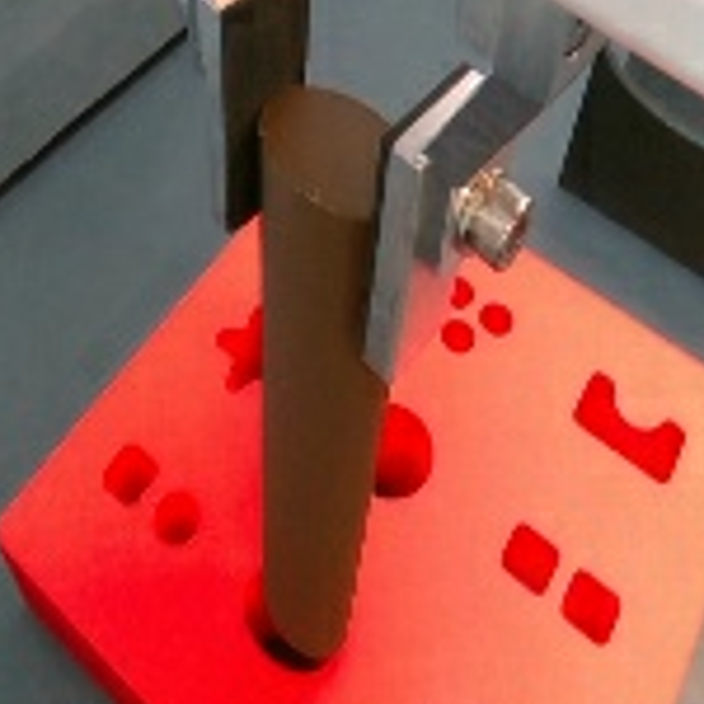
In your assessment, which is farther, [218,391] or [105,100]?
[105,100]

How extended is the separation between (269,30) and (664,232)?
347 millimetres

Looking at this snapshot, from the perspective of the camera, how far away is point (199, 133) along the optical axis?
0.460 m

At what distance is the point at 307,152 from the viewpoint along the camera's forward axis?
0.142 metres

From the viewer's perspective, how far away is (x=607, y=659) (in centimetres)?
26.6

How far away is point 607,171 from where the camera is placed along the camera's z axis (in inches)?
17.22

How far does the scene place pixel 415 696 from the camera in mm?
253

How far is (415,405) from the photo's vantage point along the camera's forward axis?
1.021 ft

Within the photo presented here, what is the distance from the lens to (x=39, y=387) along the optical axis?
359mm

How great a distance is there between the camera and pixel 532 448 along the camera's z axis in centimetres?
30.6

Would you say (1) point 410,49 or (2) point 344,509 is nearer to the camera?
(2) point 344,509

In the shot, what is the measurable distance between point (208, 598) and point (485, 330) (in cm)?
15.1

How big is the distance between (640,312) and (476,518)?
179 millimetres

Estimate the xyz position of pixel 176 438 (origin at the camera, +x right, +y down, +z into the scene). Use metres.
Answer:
(-0.072, 0.027, 0.294)

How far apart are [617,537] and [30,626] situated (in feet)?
0.794

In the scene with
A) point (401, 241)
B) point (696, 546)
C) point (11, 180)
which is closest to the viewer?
point (401, 241)

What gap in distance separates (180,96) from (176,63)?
1.12 inches

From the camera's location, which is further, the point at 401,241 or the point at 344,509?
the point at 344,509

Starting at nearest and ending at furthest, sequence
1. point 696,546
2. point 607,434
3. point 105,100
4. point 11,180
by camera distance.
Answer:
1. point 696,546
2. point 607,434
3. point 11,180
4. point 105,100

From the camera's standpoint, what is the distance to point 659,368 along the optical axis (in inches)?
13.06

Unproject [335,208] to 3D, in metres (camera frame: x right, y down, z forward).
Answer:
(-0.003, -0.019, 0.135)

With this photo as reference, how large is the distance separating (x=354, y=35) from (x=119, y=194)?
0.191 m

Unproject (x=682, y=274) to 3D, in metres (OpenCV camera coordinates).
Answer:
(0.184, -0.032, 0.433)
